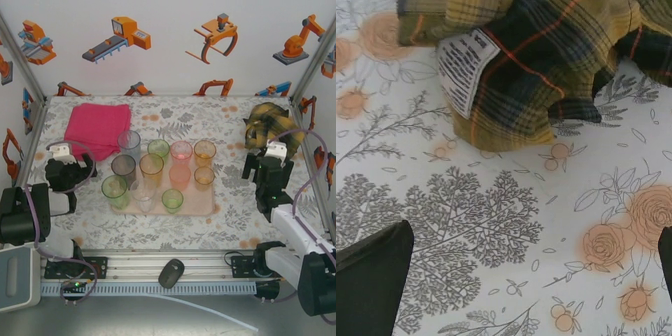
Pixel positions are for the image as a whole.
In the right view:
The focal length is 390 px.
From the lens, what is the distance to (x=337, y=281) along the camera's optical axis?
9.9 centimetres

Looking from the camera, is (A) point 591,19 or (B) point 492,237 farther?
(B) point 492,237

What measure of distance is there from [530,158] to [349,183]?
11.4 cm

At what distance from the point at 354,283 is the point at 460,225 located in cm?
13.8

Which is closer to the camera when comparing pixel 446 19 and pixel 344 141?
pixel 446 19

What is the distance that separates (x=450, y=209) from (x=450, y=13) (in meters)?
0.114

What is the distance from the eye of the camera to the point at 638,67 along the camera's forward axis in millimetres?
265

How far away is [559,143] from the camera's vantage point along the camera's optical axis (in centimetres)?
26.0

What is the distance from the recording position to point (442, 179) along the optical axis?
25.2 centimetres

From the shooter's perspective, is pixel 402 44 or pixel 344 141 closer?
pixel 402 44

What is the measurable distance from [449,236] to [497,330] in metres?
0.062

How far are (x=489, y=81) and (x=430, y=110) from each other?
0.233 ft

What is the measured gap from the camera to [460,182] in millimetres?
252

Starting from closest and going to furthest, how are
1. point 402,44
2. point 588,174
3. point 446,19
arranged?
point 446,19 → point 402,44 → point 588,174

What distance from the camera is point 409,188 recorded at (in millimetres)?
251

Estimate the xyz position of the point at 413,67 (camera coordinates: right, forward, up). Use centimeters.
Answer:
(-6.1, 27.5, 6.8)

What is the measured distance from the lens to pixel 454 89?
226 millimetres

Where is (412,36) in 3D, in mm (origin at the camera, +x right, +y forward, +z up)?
(-49, 218, 70)

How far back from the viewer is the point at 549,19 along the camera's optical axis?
20.9 cm

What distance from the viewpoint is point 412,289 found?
0.233 m

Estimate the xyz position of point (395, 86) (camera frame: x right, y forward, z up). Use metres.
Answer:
(-0.071, 0.271, 0.054)

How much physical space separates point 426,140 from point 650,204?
0.151 meters

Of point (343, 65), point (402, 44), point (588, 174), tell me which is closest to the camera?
point (402, 44)
